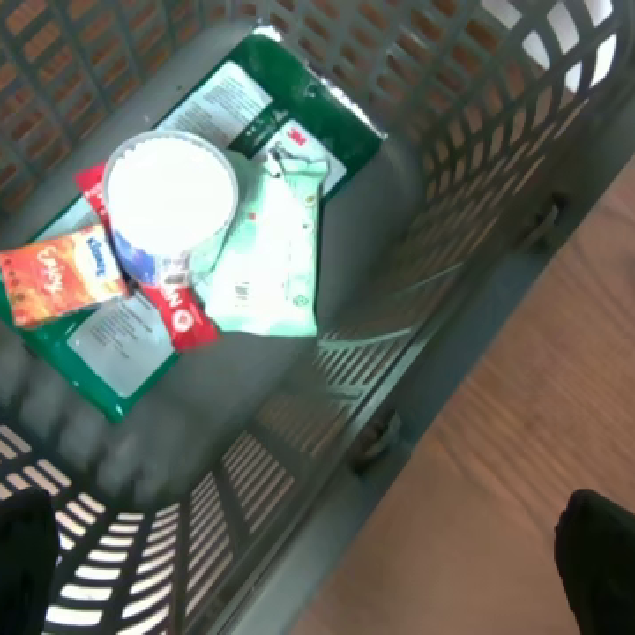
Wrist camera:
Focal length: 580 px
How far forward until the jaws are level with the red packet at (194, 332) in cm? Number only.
29.3
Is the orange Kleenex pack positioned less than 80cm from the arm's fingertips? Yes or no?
Yes
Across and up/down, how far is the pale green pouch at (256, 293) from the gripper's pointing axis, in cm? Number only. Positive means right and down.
(-3.3, 9.7)
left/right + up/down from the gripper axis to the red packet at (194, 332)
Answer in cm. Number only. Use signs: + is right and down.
(-7.7, 11.8)
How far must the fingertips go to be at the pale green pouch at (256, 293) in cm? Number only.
32.9
